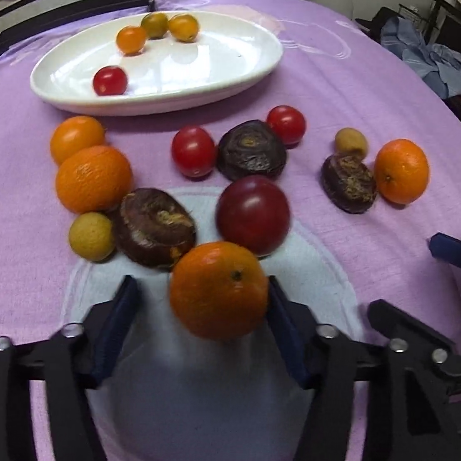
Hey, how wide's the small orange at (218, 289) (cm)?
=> I'd say 4.1 cm.
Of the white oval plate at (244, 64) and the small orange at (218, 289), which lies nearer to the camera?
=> The small orange.
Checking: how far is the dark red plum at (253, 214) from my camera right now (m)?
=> Estimated at 0.110 m.
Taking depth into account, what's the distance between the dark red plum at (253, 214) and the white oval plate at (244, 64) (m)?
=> 0.197 m
